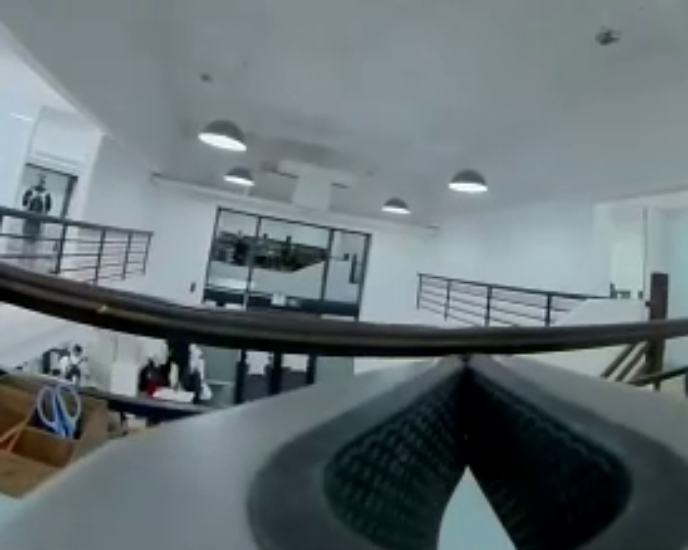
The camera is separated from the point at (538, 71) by 3.6 m.
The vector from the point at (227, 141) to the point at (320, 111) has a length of 2.0 m.
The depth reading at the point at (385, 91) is 4.7 m.
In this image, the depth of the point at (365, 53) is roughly 4.0 m.
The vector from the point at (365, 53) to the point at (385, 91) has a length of 0.8 m.
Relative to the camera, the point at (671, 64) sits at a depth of 2.7 m.
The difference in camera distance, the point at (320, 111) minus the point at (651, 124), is 2.5 m.
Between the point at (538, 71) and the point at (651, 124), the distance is 1.5 m.
